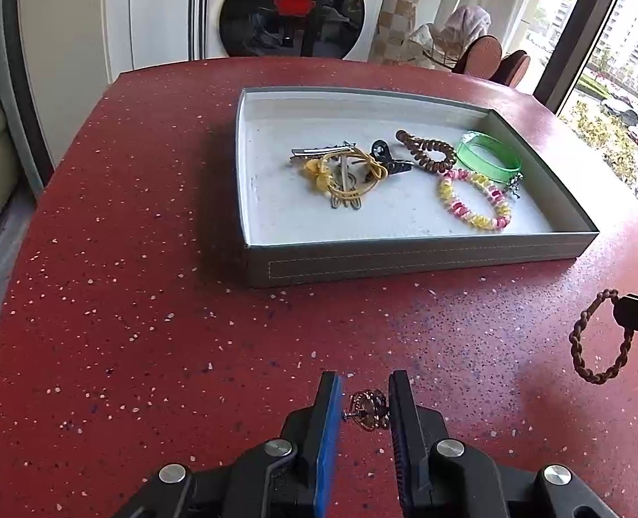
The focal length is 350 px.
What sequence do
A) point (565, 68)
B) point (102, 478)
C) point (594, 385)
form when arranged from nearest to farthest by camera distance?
1. point (102, 478)
2. point (594, 385)
3. point (565, 68)

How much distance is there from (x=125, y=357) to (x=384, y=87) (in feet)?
1.420

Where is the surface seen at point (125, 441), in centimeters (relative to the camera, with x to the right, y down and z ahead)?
(-10.2, 8.8, 13.9)

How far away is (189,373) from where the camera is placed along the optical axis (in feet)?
0.547

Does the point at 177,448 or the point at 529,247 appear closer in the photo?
the point at 177,448

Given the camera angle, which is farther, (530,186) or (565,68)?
(565,68)

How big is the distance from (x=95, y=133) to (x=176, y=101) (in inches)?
4.02

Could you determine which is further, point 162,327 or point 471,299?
point 471,299

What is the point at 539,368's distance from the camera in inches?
7.22

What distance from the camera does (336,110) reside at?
1.097 ft

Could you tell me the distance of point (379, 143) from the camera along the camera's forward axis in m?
0.268

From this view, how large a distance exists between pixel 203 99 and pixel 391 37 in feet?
3.674

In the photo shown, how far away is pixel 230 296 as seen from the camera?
7.82 inches

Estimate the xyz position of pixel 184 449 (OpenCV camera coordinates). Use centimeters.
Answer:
(-6.8, 8.9, 14.1)

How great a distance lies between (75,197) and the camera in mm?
246

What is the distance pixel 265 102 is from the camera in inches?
12.37

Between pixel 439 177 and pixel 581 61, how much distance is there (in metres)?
1.046

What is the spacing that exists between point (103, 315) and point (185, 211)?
3.73 inches

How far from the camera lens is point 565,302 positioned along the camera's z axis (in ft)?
0.728

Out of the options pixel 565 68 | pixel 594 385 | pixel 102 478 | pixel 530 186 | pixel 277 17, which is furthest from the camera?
pixel 277 17

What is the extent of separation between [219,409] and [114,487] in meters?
0.073

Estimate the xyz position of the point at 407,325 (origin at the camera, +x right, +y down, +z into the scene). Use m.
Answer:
(0.052, 0.039, 0.197)

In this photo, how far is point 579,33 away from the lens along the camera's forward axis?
680mm
